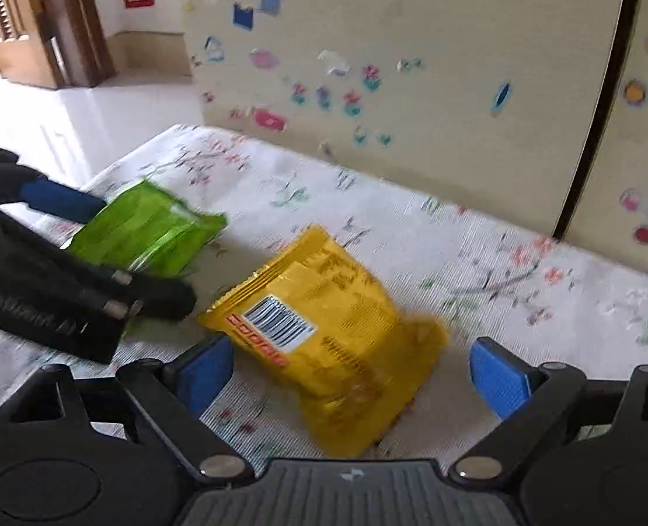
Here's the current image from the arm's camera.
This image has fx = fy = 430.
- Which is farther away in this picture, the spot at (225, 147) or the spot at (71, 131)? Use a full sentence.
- In terms of distance to the camera, between the spot at (225, 147) and the spot at (71, 131) the larger belongs to the spot at (71, 131).
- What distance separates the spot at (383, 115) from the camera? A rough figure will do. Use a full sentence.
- By my estimate, the spot at (383, 115) is 217 mm from the camera.
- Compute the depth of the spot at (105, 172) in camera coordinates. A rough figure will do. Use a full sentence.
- The picture puts the spot at (105, 172) at a depth of 280 mm.
